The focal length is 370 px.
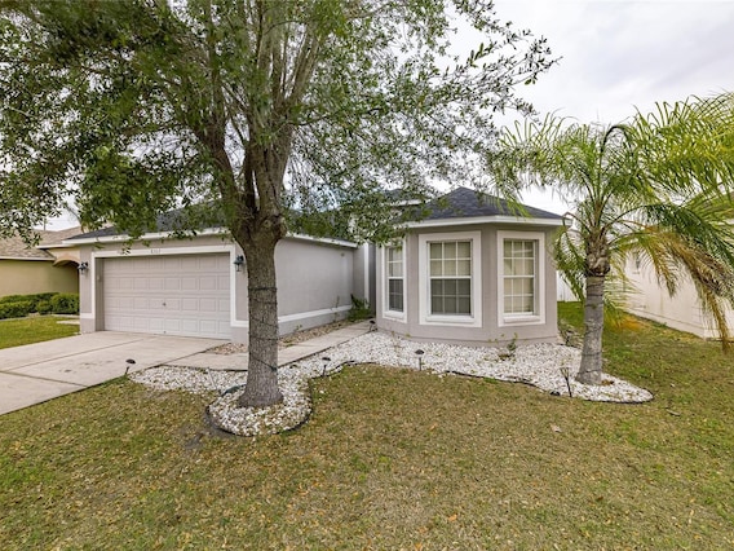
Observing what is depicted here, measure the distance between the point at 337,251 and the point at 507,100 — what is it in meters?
8.87

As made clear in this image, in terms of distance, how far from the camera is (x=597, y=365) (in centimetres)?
578

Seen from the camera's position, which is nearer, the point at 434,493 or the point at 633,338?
the point at 434,493

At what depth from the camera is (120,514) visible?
2802 mm

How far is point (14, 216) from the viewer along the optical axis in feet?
11.1

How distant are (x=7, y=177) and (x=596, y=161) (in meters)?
6.89

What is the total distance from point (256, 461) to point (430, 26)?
515cm

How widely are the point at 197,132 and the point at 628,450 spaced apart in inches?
215

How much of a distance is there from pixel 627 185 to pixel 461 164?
7.71ft

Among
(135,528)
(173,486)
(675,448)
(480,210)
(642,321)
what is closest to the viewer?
(135,528)

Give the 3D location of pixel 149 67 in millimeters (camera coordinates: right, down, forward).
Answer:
(-1596, -1518, 2614)

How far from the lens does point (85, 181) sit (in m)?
2.60

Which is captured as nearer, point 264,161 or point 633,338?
point 264,161

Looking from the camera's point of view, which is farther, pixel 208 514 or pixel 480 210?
pixel 480 210

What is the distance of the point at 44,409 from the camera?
4.81 meters

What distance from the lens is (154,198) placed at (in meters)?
3.08

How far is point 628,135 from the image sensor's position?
5121 millimetres

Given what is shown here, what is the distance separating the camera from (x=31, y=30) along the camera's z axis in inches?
108

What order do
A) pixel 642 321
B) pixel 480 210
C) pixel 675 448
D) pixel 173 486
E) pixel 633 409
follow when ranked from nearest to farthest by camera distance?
pixel 173 486 → pixel 675 448 → pixel 633 409 → pixel 480 210 → pixel 642 321

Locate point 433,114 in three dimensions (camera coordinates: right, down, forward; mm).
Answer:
(777, -1899, 4374)

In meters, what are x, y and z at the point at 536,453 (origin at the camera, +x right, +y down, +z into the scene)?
(1.70, 1.79, 3.79)

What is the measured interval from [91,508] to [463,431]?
141 inches

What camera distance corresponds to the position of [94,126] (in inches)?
107
